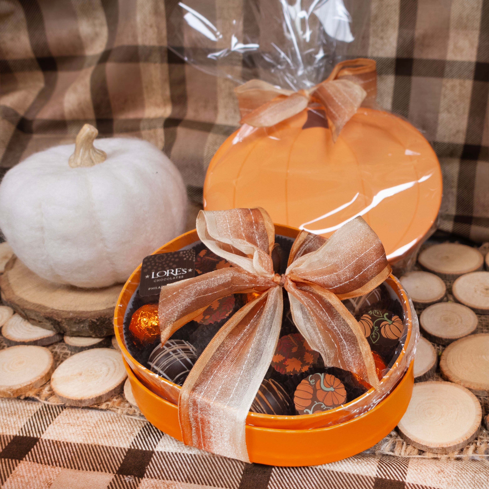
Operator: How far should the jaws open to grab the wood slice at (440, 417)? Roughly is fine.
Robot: 5 cm
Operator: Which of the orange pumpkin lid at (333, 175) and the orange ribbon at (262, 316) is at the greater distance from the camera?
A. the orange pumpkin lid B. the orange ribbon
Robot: A
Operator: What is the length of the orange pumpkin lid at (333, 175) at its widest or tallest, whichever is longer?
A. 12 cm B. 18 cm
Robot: B
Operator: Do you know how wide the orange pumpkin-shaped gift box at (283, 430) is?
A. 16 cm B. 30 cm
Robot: A
